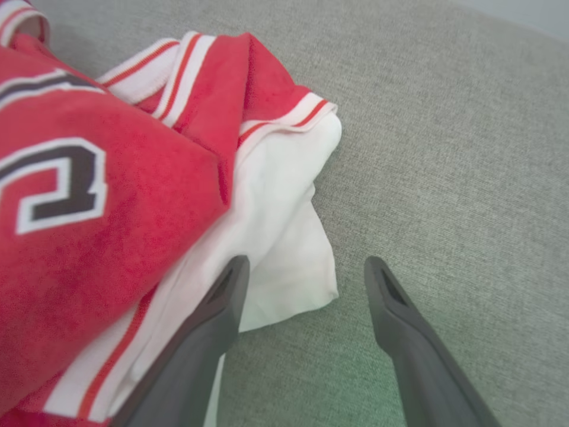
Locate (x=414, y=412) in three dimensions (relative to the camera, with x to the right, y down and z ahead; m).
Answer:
(0.029, 0.045, 0.063)

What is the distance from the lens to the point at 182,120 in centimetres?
12.5

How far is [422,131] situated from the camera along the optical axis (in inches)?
6.04

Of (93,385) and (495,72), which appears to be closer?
(93,385)

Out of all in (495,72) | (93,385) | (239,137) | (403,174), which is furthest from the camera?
(495,72)

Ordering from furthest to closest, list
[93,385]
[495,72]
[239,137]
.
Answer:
[495,72] → [239,137] → [93,385]

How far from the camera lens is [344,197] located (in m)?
0.140

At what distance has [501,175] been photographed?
0.145 m

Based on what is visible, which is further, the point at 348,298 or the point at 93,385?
the point at 348,298

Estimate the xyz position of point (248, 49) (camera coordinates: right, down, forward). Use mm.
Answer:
(-16, -74, 133)

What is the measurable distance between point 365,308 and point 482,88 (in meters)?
0.149

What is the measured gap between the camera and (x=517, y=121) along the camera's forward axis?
158mm

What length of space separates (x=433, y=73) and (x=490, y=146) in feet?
0.185

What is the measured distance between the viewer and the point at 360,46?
176 millimetres

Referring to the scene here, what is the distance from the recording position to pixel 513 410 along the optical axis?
11.1cm

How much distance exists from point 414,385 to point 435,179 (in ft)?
0.353

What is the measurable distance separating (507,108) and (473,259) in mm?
98

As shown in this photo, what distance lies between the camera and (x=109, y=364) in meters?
0.088

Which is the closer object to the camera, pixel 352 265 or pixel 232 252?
pixel 232 252

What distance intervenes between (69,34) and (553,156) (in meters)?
0.294

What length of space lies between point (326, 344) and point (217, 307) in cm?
5.8

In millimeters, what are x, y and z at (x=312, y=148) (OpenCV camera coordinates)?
(12, -28, 127)

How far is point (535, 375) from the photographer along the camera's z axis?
0.115 metres
